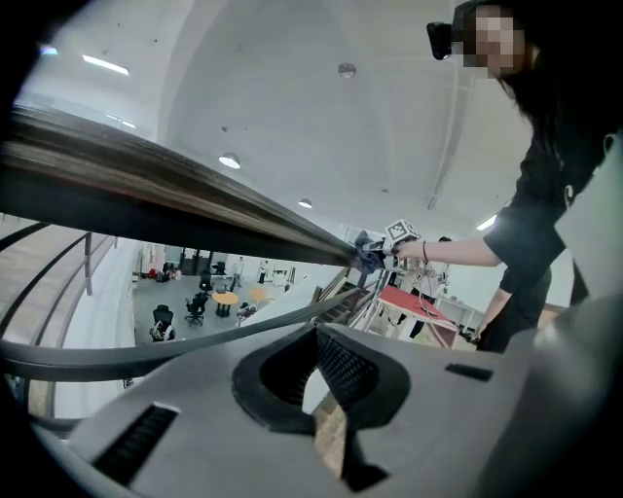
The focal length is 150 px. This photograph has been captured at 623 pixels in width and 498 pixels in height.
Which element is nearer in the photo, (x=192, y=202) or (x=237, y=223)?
(x=192, y=202)

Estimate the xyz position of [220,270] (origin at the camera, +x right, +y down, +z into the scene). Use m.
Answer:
(-5.957, 1.296, 8.391)

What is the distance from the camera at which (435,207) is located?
13.764 ft

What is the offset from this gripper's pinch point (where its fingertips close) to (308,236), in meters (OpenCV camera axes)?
(-0.020, -0.081, 0.183)

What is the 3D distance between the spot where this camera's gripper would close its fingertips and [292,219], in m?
0.178

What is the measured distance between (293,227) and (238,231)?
3.81 inches

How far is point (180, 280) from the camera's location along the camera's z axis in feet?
19.950

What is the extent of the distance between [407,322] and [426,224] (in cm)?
508.2

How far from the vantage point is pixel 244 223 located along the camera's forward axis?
0.589ft

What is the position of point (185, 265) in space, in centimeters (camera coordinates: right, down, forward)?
(-718.7, 81.2, 665.8)

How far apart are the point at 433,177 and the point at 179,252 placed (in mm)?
11149

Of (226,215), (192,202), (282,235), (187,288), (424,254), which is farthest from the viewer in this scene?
(187,288)

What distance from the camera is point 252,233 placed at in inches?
7.74

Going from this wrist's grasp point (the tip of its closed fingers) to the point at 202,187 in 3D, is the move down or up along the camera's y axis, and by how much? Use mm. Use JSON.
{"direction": "up", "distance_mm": 120}

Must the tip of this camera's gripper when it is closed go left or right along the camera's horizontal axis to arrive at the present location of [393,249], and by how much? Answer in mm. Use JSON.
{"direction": "right", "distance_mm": 262}

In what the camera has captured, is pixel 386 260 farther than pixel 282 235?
Yes

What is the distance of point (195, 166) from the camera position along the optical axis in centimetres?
12.0

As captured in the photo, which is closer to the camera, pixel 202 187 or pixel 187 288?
pixel 202 187

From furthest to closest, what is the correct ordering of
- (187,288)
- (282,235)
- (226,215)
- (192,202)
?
(187,288) → (282,235) → (226,215) → (192,202)

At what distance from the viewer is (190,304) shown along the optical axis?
387.1 cm

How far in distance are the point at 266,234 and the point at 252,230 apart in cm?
2.5

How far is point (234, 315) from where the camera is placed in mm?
5607

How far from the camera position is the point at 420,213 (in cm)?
458.8

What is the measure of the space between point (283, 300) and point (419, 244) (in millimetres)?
2980

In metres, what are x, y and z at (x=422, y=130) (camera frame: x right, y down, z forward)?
(2.131, -2.358, 2.006)

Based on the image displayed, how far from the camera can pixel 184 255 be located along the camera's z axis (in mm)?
6555

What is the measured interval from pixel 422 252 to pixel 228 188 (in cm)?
52.6
